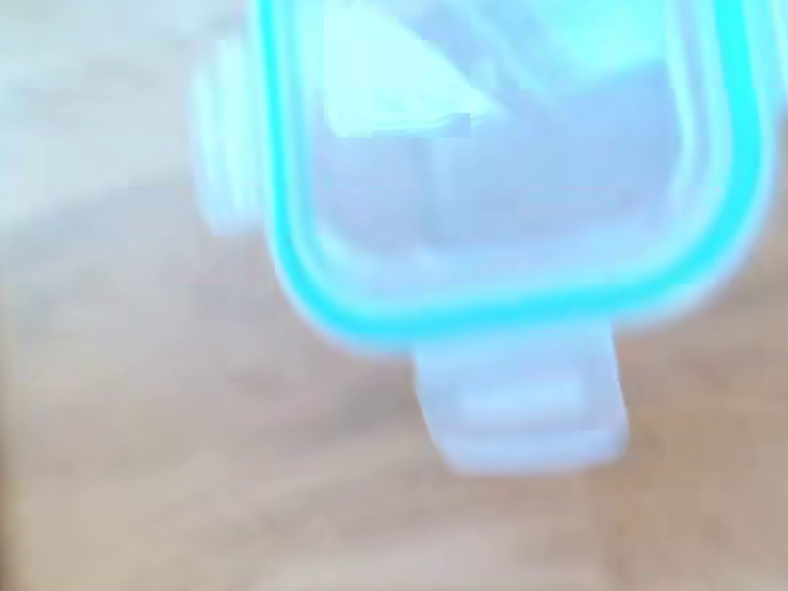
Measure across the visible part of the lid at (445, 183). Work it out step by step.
Actual size ≈ 19.7 cm
Opposite edges: (197, 183), (771, 183)
Size in pixels = 771 − 197 = 574 px
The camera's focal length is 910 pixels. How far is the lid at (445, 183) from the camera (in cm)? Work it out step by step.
Distance = focal length × actual size / size in pixels = 910 × 19.7 / 574 = 31.2 cm
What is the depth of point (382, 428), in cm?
29.5
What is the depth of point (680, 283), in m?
0.262
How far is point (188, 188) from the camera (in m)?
0.339
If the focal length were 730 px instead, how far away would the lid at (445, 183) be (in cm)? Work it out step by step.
Distance = focal length × actual size / size in pixels = 730 × 19.7 / 574 = 25.1 cm
